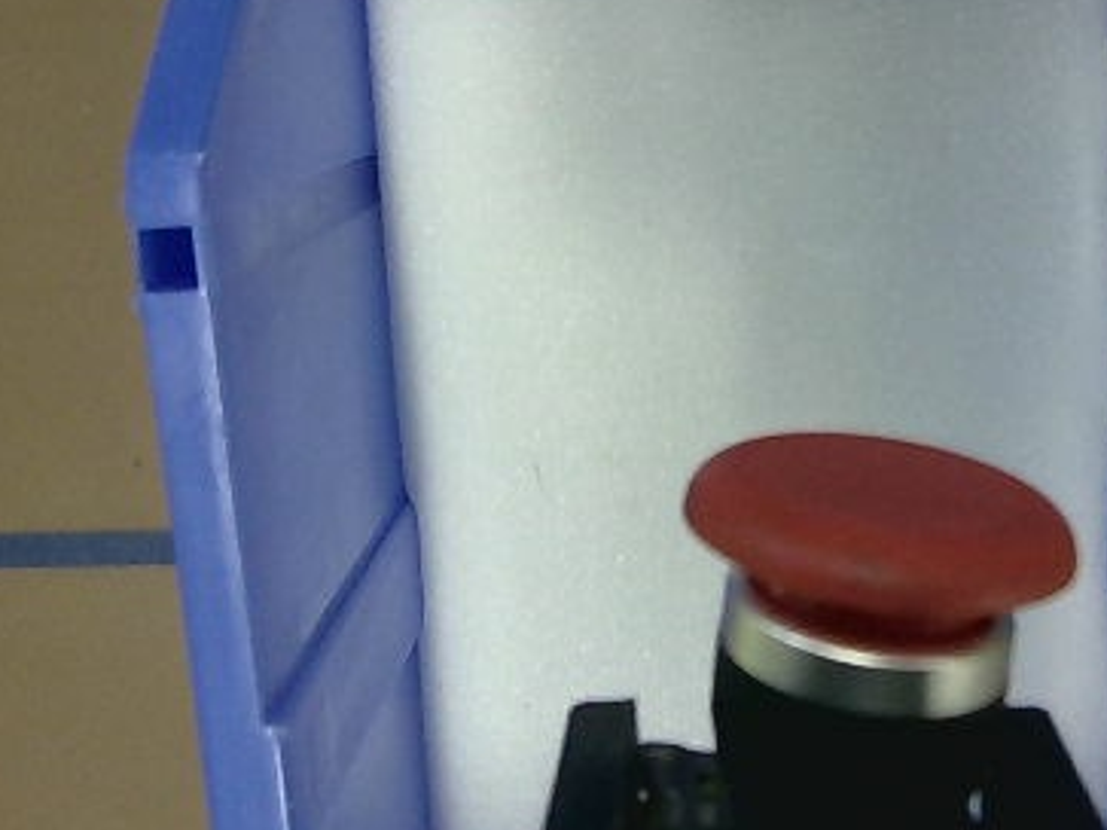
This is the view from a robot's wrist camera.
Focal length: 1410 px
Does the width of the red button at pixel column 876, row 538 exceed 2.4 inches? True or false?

false

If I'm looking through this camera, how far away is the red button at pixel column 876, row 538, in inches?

about 5.4 inches

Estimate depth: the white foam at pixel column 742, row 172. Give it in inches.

about 12.9 inches

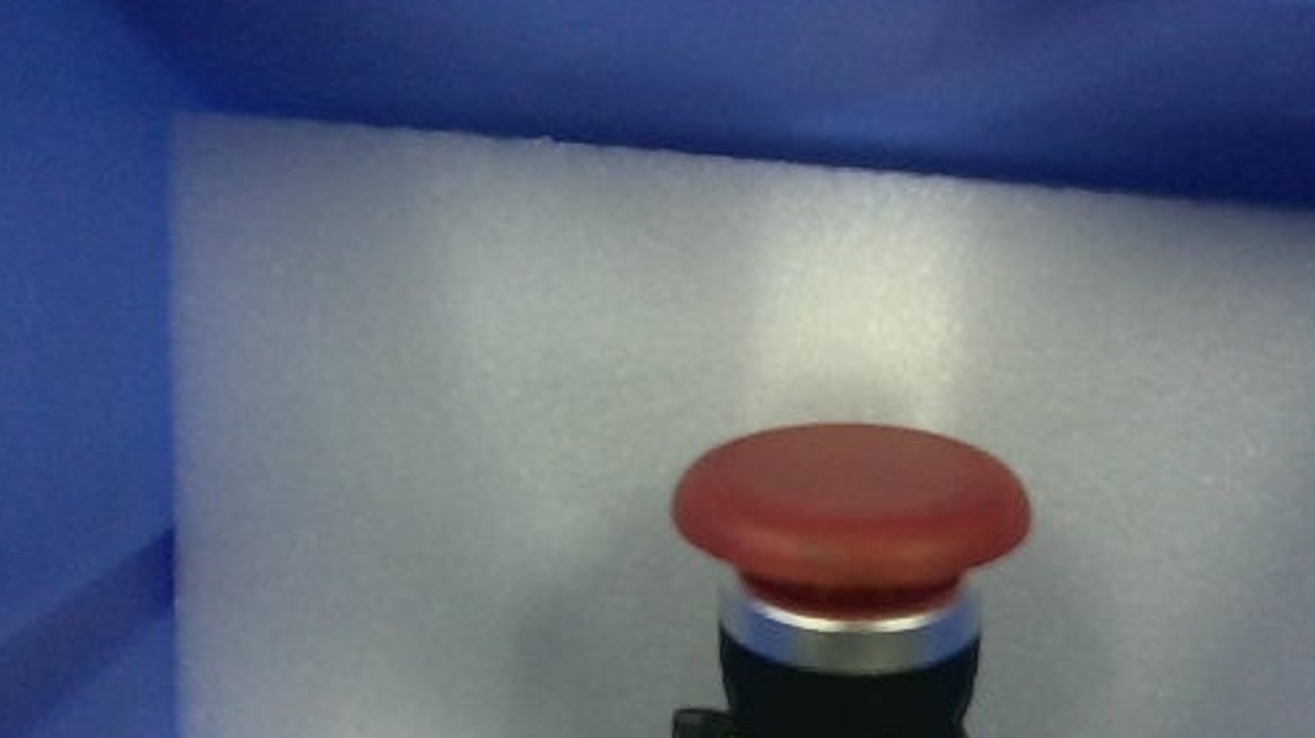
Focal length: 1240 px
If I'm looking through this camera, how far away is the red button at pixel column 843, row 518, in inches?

about 4.9 inches

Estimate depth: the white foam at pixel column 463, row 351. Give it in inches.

about 6.1 inches

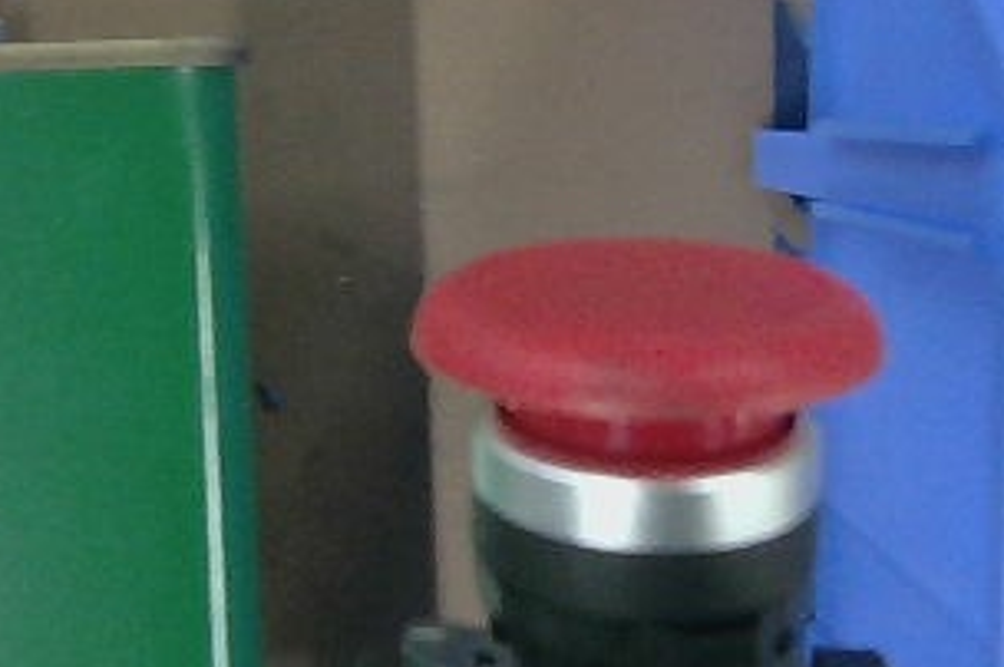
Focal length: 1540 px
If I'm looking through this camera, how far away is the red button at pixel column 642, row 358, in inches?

about 4.9 inches

